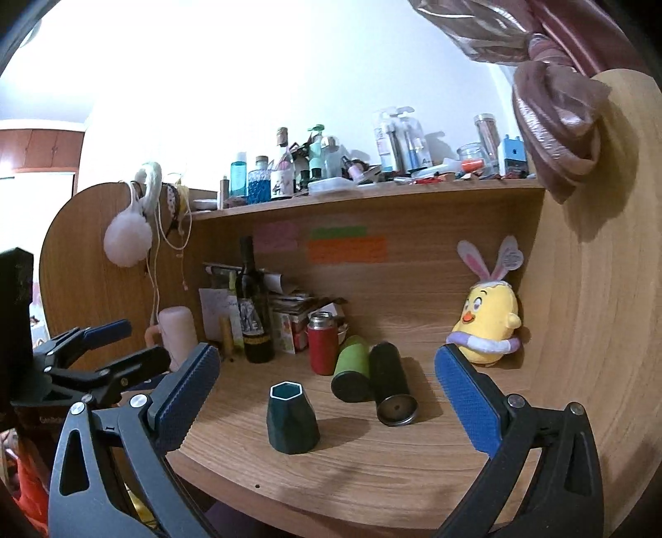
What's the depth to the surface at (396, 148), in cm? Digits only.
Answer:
52.0
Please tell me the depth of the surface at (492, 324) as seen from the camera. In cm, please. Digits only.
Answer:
40.4
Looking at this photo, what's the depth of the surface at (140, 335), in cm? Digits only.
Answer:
43.9
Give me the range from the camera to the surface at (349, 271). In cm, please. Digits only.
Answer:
65.4
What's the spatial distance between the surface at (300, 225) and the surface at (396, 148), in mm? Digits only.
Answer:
322
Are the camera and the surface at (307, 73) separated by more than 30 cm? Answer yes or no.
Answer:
Yes
